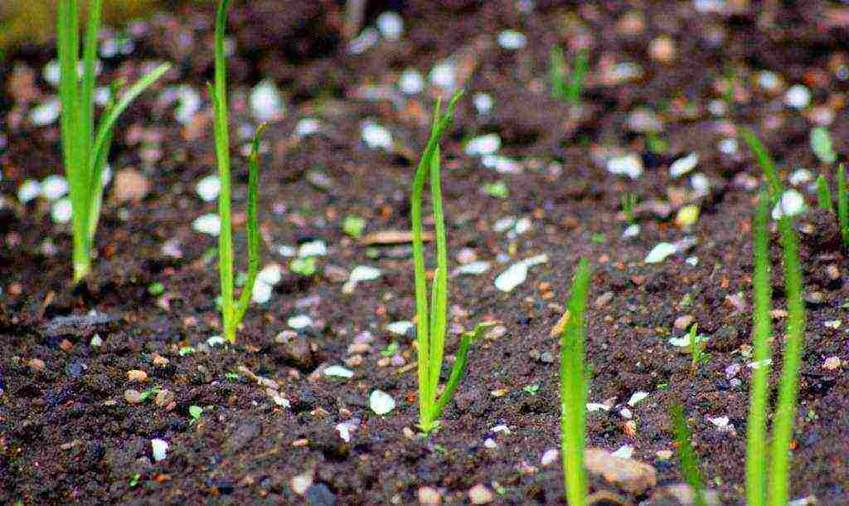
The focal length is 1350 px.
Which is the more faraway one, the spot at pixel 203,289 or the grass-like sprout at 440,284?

the spot at pixel 203,289

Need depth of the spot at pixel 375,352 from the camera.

61.1 cm

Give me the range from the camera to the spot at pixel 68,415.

53.1 cm

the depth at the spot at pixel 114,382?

55.5 cm

